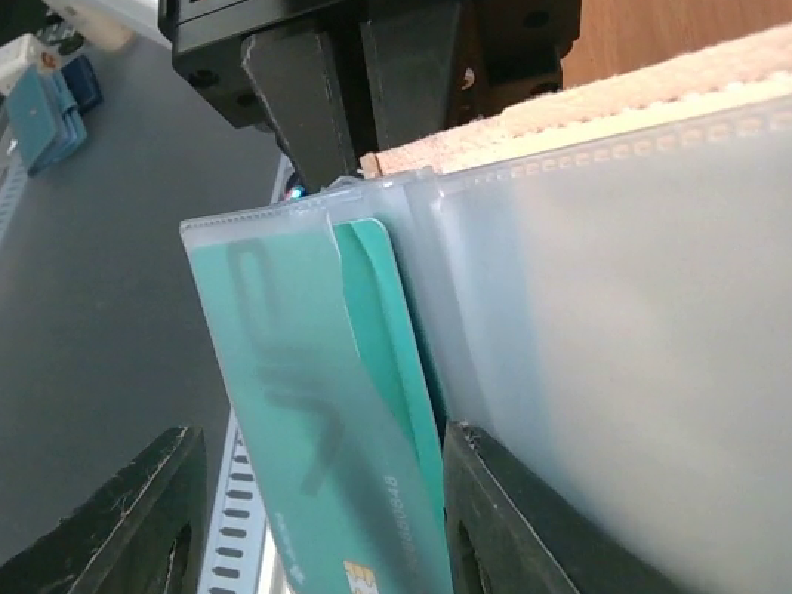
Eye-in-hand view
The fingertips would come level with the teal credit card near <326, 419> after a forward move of 14 mm.
